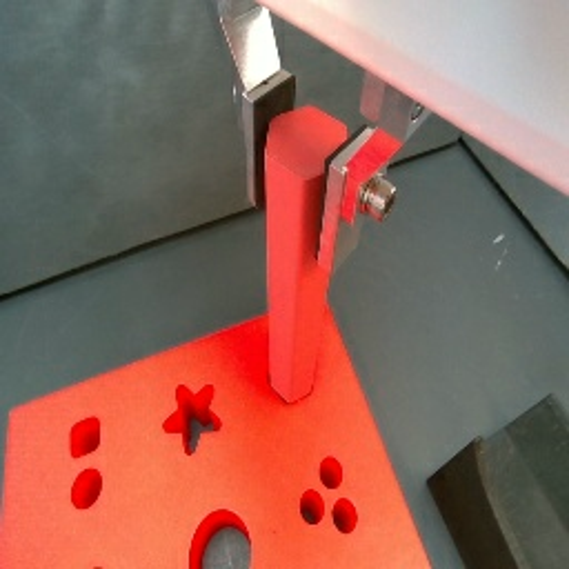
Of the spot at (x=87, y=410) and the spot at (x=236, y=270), the spot at (x=87, y=410) is higher.
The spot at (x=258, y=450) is 50 millimetres above the table.
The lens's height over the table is 277 millimetres.
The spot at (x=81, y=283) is 0 millimetres above the table.
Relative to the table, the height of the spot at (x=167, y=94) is 83 millimetres.
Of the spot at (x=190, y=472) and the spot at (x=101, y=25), the spot at (x=101, y=25) is higher.
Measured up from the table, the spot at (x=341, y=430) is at 49 millimetres.
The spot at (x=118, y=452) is 50 millimetres above the table.
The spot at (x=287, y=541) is 50 millimetres above the table.
